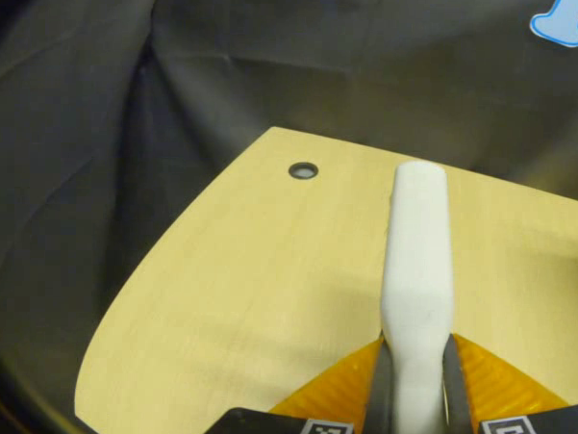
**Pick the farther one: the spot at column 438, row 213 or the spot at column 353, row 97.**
the spot at column 353, row 97

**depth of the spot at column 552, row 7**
28 cm

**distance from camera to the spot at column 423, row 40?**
46 cm

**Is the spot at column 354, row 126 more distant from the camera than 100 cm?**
no

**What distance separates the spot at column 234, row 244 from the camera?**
45 cm

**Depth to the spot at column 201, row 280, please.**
40 cm

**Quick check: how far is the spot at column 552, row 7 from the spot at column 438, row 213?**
62 cm

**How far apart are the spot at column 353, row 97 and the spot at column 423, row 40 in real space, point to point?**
20 cm

